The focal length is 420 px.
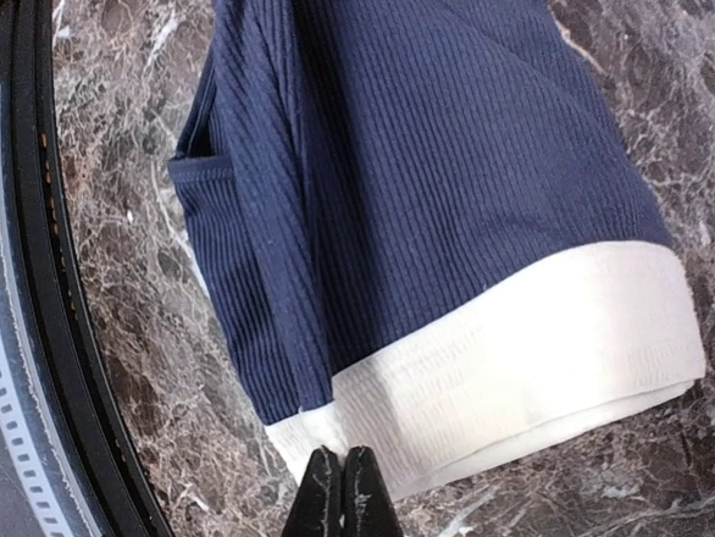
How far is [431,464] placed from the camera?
96 mm

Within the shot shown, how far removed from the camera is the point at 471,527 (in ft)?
0.44

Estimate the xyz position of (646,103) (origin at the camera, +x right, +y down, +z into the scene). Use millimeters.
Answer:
(107, -61, 121)

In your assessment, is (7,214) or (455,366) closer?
(455,366)

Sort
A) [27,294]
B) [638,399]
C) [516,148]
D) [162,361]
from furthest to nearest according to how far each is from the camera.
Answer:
[27,294] → [162,361] → [516,148] → [638,399]

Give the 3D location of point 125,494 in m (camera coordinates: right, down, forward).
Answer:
(-0.116, 0.115, 0.167)

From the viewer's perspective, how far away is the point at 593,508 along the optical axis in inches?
4.86

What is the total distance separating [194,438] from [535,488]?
13.7 centimetres

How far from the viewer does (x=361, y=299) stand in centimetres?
10.9

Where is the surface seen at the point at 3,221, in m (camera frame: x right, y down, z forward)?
(-0.212, -0.029, 0.186)

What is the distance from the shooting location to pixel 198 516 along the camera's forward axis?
0.518 feet

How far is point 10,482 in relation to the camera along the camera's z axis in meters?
0.19

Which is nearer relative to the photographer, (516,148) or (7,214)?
(516,148)

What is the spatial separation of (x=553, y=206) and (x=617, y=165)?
0.079 ft

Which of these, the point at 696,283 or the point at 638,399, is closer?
the point at 638,399

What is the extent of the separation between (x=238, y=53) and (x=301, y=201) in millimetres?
47

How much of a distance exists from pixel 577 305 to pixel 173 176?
127mm

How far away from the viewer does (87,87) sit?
0.17m

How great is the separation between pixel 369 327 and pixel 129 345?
0.395 ft

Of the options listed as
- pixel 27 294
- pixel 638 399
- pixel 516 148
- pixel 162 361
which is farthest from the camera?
pixel 27 294

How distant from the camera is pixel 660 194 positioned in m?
0.12

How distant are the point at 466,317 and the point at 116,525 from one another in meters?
0.21

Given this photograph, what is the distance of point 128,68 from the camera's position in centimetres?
16.8
